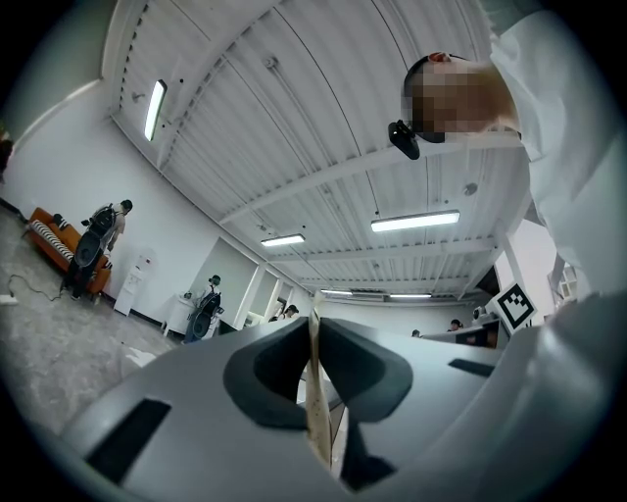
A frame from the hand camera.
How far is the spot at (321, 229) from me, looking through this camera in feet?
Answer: 9 feet
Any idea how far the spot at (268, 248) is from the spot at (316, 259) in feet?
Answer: 5 feet
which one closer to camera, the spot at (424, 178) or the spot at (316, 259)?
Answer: The spot at (424, 178)
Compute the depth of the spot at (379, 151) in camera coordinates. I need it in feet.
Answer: 5 feet
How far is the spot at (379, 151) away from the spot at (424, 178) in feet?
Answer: 2 feet
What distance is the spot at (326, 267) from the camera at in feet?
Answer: 14 feet
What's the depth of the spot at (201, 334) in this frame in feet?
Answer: 7 feet
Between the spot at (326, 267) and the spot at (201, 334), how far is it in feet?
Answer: 11 feet
